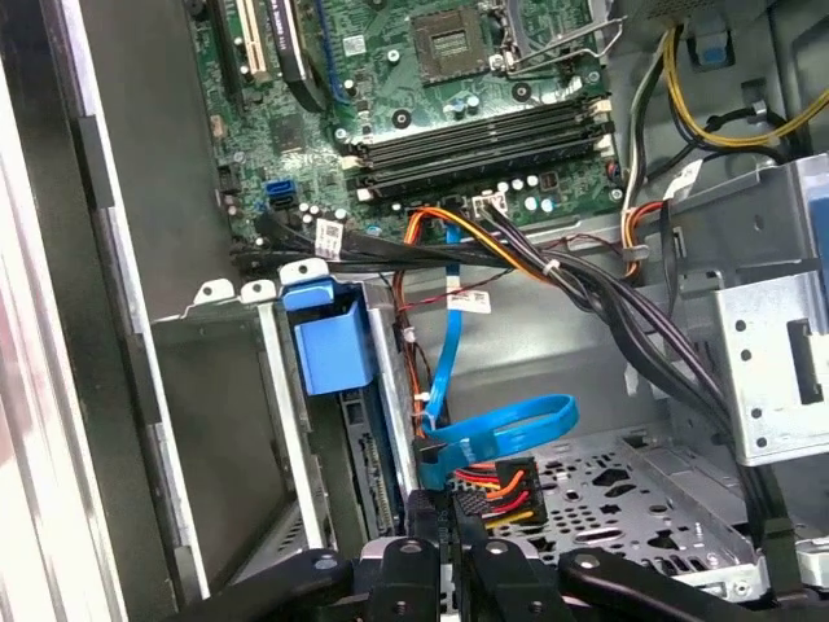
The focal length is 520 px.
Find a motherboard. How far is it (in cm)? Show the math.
Position in the image: (358, 113)
Opposite edges: (209, 122), (611, 110)
Apparent span = sqrt((611 - 209)^2 + (122 - 110)^2) = 402 px
Actual span ≈ 24.5 cm
Distance = focal length * actual span / apparent span = 520 * 24.5 / 402 = 31.7 cm
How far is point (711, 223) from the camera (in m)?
0.226
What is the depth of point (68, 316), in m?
0.172
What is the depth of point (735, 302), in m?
0.170
